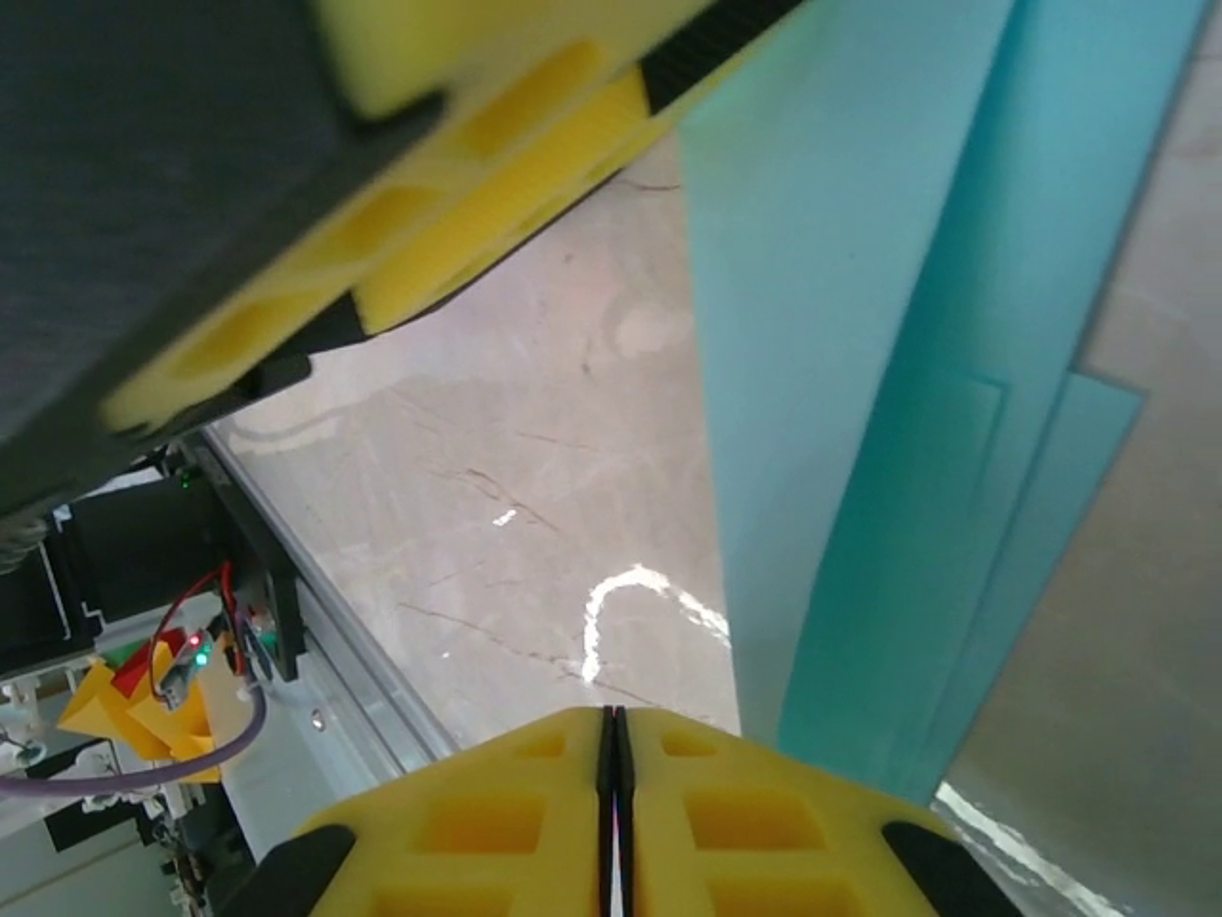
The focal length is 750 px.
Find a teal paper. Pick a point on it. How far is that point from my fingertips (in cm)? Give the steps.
Where the fingertips would meet: at (613, 744), depth ≈ 9.3 cm
Teal paper: at (1089, 67), depth ≈ 5.8 cm
Forward = object depth - fingertip depth = 5.8 - 9.3 = -3.5 cm
Right of the fingertips ≈ 3.7 cm
Down from the fingertips ≈ -6.6 cm
Straight-line distance = √(forward² + right² + down²) = √((-3.5)² + 3.7² + (-6.6)²) = 8.3 cm
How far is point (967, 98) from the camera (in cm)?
6.6
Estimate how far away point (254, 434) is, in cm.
31.2
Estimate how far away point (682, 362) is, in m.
0.102
